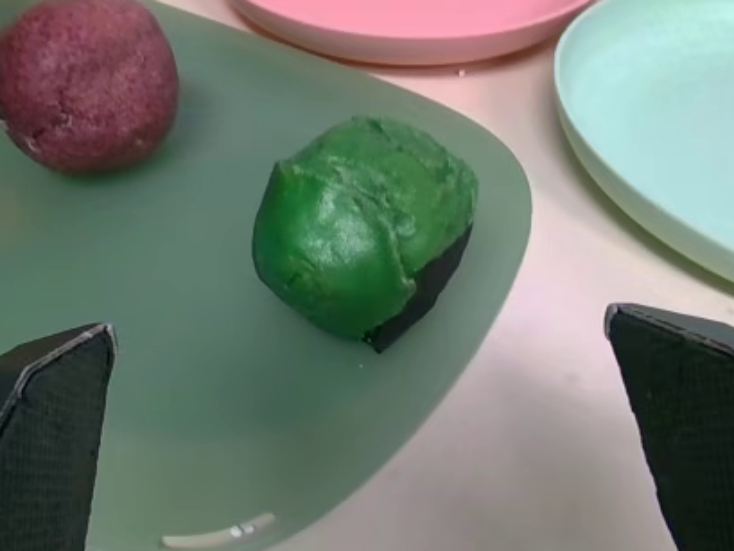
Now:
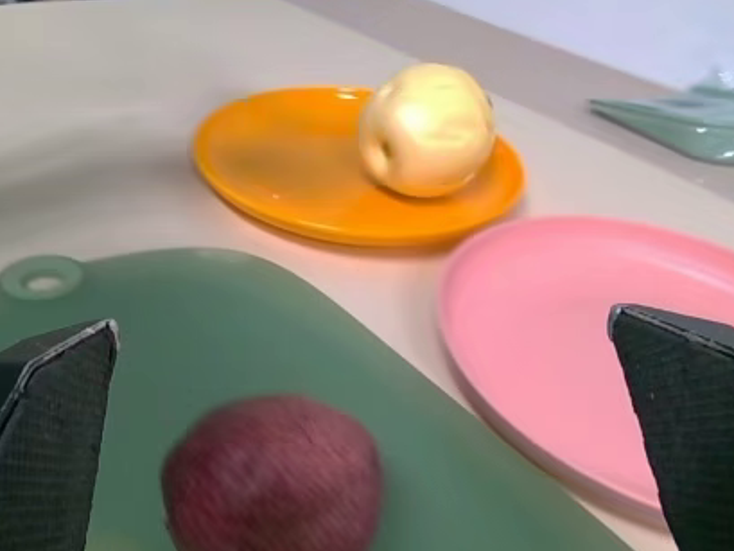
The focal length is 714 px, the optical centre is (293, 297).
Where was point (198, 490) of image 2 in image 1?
[9, 65]
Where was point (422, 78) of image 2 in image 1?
out of view
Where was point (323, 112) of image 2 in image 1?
out of view
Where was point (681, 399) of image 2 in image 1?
on the gripper
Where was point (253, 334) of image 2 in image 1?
hidden
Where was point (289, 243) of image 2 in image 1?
out of view
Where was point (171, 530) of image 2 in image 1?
[1, 114]
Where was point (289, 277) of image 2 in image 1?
out of view
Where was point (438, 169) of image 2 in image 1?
out of view
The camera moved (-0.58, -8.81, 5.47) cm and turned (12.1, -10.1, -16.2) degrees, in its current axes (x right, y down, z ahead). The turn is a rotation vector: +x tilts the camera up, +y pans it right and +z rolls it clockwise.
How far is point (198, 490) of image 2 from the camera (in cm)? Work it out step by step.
In image 1: (9, 65)
Lens distortion: small
Without the rotation = (9, 65) rotated by (-12.1, 10.1, 16.2) degrees = (203, 182)
Parallax in y = 182 - 490 = -308 px
Pixels from centre = 182 - 297 = -115 px
Depth = (focal length * move down - pixels from centre * move ahead) / parallax = (714 * (-8.81) - (-115) * 5.47) / (-308) = (-6290.34 - (-629.05)) / (-308) = -5661.29 / (-308) = 18.4 cm
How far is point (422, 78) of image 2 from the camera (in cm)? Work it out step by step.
In image 1: out of view, so can't triangulate
Depth by eye ≈ 39.0 cm
